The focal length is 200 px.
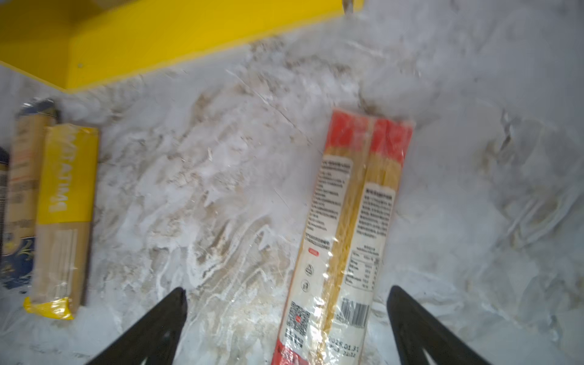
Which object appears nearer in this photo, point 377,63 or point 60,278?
point 377,63

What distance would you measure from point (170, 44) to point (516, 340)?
52.7 centimetres

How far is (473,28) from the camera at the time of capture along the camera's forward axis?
225 millimetres

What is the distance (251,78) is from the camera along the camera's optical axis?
28.5 cm

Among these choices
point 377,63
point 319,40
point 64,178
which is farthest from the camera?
point 64,178

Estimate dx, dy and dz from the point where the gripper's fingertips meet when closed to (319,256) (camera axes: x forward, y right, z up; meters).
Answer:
(0.111, 0.033, -0.021)

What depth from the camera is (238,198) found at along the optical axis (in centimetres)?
26.6

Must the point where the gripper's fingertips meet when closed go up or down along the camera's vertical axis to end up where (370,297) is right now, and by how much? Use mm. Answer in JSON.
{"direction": "down", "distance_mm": 52}

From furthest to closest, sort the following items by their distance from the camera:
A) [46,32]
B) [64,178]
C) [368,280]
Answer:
[46,32] > [64,178] > [368,280]

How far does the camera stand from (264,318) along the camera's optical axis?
0.783 feet

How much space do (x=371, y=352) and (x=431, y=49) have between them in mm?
316

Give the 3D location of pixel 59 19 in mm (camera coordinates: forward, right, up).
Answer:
(361, -403, 267)

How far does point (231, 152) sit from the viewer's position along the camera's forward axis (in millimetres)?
277

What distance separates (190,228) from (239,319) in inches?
4.93

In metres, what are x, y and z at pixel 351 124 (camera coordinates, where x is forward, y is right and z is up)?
(0.217, 0.068, 0.056)

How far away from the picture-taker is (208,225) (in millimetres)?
271

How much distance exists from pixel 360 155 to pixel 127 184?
0.337 m

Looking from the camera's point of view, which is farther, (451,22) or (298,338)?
(451,22)

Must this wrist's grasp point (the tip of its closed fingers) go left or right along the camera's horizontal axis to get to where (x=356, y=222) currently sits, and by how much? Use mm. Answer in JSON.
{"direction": "right", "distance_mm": 67}

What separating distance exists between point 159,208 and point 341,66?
30.6 centimetres

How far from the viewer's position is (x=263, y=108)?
274 mm

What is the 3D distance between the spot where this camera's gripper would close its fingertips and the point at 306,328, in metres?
0.137

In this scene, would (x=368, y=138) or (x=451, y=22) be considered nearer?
(x=368, y=138)

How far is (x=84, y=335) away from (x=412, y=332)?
1.436 ft

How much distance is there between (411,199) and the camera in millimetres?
218

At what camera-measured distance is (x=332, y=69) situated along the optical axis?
25.8cm

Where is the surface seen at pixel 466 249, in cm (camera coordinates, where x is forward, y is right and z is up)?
(20.0, 17.6, -6.3)
